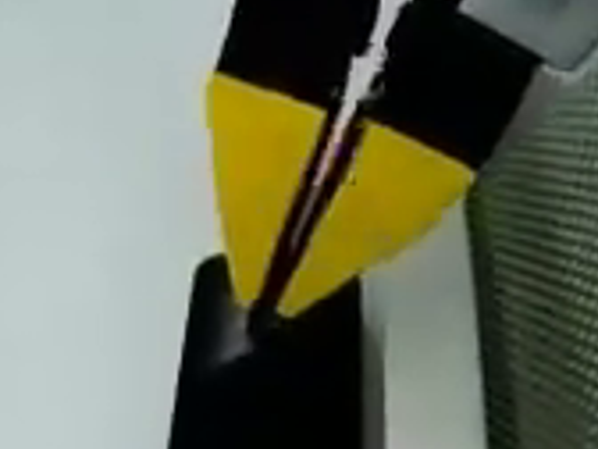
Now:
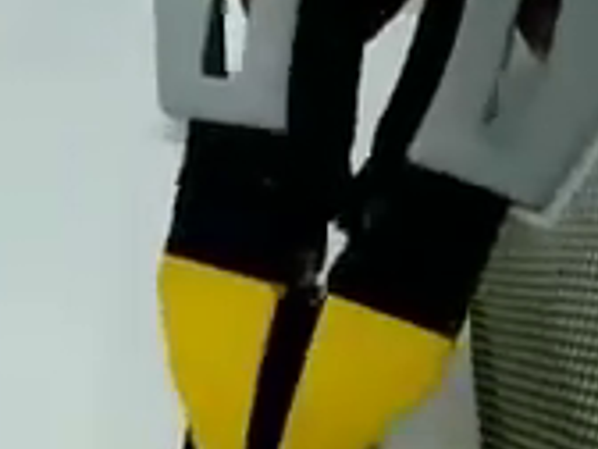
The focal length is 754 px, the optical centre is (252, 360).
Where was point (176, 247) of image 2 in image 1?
moved
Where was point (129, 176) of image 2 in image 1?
[116, 64]
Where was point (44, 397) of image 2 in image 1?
[35, 332]
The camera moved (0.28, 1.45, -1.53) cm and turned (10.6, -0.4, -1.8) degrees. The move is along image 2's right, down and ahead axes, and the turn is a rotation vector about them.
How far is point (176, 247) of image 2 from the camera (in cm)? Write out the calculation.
Same point in image 1: it moved, so can't triangulate
Estimated depth ≈ 12.7 cm
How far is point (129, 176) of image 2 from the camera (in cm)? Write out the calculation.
Same point in image 1: (116, 64)
Lens distortion: too large to triangulate
Estimated depth ≈ 25.6 cm
